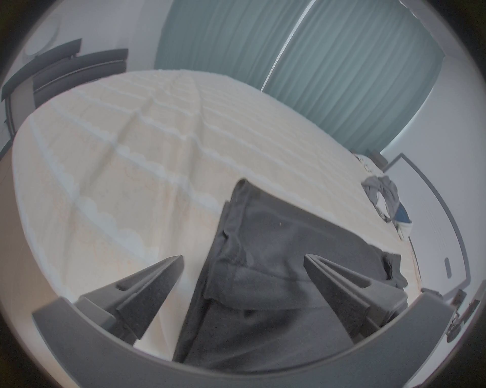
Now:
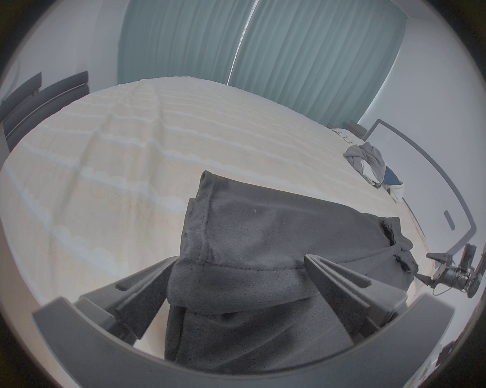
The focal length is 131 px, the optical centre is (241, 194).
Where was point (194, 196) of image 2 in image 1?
[228, 199]
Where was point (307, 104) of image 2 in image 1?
[335, 125]
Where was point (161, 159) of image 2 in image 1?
[200, 155]
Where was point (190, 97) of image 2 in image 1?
[227, 98]
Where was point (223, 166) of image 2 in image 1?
[255, 175]
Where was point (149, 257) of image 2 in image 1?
[180, 248]
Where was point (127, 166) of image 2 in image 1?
[167, 155]
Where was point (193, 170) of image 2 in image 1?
[229, 173]
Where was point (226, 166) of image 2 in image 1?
[258, 176]
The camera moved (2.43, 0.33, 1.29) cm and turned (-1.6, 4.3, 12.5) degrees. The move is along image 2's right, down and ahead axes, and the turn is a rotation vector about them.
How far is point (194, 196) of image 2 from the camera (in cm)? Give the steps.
In image 1: (228, 199)
Lens distortion: small
Corrected for the turn = (228, 199) rotated by (1.6, -4.3, -12.5) degrees = (219, 199)
Shift in x = 219 - 194 = 25 px
Pixels from centre = 219 - 241 = -22 px
Depth = (focal length · move right - pixels from centre · move ahead) / shift = (131 · 2.43 - (-22) · 1.29) / 25 = (318.33 - (-28.38)) / 25 = 346.71 / 25 = 13.9 cm
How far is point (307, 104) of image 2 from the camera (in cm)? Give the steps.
In image 1: (335, 125)
Lens distortion: too large to triangulate
Depth ≈ 124.9 cm
